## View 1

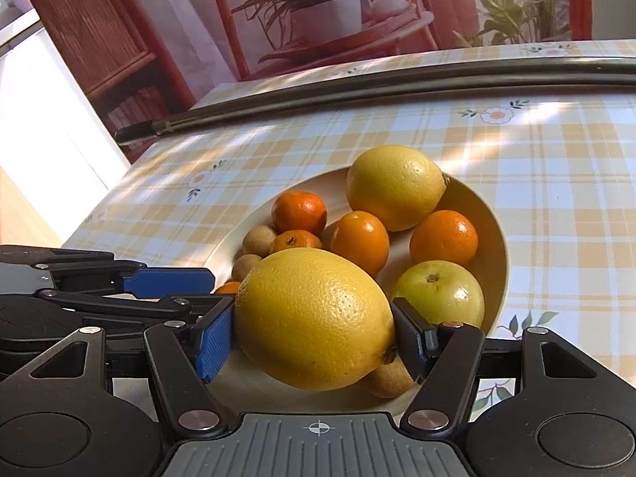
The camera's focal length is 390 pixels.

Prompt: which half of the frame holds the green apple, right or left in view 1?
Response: right

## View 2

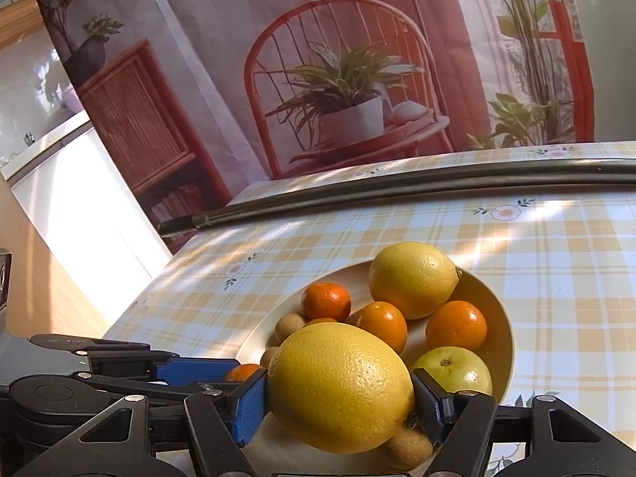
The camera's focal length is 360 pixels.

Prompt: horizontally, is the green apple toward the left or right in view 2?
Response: right

